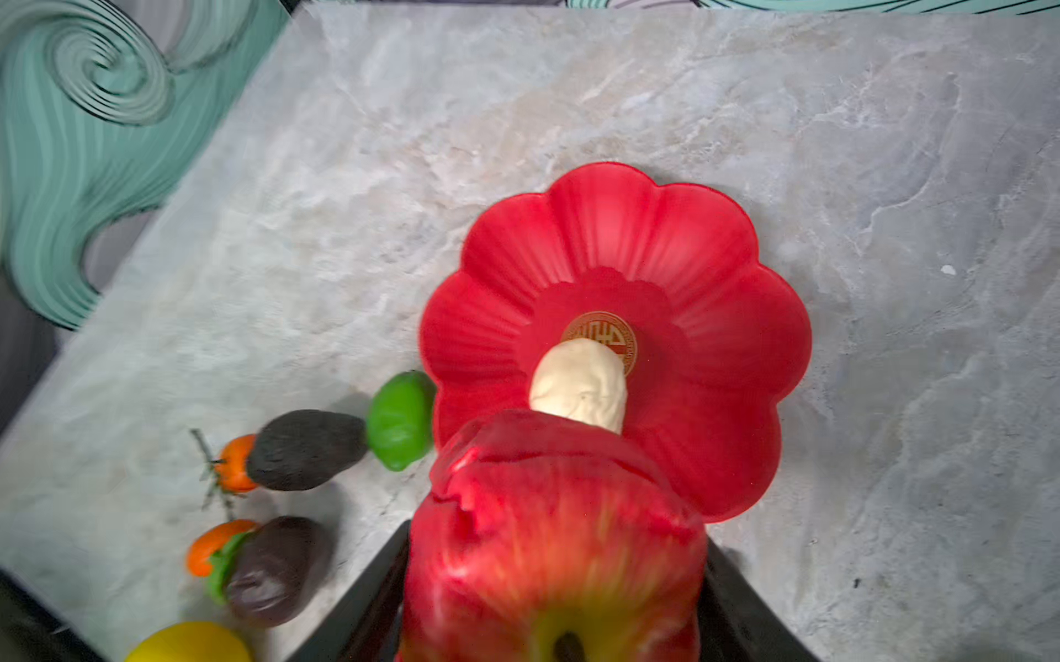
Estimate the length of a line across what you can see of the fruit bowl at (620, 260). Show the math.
Physical size ~ 24.2 cm
Opposite edges: (445, 281), (798, 380)
Apparent size = sqrt((798 - 445)**2 + (380 - 281)**2) = 367 px
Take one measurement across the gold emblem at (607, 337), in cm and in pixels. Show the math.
Physical size ~ 5.6 cm
Opposite edges: (574, 319), (636, 353)
Apparent size = sqrt((636 - 574)**2 + (353 - 319)**2) = 71 px
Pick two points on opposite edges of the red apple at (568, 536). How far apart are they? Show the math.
Physical size ~ 5.4 cm
Opposite edges: (411, 536), (705, 536)
Apparent size = 705 - 411 = 294 px
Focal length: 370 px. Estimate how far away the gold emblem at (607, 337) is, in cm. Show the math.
Depth = focal length * physical size / apparent size = 370 * 5.6 / 71 = 29.2 cm
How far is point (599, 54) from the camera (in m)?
0.405
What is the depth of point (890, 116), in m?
0.315
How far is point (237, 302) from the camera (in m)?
0.388
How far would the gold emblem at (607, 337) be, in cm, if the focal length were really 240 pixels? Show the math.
Depth = focal length * physical size / apparent size = 240 * 5.6 / 71 = 18.9 cm
